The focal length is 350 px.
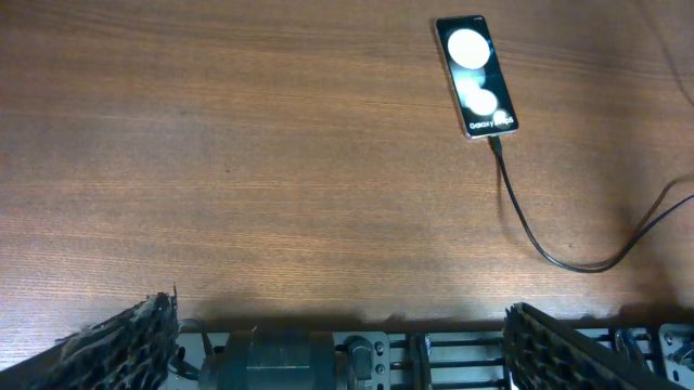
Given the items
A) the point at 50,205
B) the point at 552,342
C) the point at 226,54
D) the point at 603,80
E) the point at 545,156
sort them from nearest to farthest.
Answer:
the point at 552,342
the point at 50,205
the point at 226,54
the point at 545,156
the point at 603,80

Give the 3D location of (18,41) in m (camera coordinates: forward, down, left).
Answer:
(0.379, -0.167, 0.357)

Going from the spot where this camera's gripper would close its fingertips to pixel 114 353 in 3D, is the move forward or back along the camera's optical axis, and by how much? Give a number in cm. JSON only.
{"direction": "back", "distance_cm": 2.5}

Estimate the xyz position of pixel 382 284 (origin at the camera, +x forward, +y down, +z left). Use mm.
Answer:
(378, 95, -37)

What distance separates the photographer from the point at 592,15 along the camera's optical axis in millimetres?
496

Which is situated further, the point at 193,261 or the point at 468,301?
the point at 468,301

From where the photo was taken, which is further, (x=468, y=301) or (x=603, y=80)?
(x=603, y=80)

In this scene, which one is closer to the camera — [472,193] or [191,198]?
[191,198]

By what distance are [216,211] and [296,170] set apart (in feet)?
0.31

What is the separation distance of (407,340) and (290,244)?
6.14 inches

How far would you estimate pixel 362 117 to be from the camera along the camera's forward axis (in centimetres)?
41.5

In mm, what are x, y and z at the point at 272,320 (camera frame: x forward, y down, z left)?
(356, 126, 76)

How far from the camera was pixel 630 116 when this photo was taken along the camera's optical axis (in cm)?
46.8

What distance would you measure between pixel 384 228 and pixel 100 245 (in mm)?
290

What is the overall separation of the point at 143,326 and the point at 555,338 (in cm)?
9.3

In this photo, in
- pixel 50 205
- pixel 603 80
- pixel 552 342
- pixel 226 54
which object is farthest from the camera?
pixel 603 80

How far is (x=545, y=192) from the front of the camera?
42.7 cm

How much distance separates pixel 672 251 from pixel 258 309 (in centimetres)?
50.4

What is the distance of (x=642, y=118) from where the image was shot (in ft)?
1.54

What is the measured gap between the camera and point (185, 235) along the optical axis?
36.1 centimetres

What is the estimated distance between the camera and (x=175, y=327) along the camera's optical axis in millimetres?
96

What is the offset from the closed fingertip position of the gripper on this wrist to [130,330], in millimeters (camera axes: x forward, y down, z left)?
(-20, -4, 46)

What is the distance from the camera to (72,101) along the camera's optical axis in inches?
14.69

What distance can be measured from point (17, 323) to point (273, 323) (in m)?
0.23

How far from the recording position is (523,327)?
92 mm

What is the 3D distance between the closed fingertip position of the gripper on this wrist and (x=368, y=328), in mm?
292

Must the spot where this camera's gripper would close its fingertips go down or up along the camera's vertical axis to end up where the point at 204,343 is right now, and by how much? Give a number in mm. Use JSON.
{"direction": "down", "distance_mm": 100}
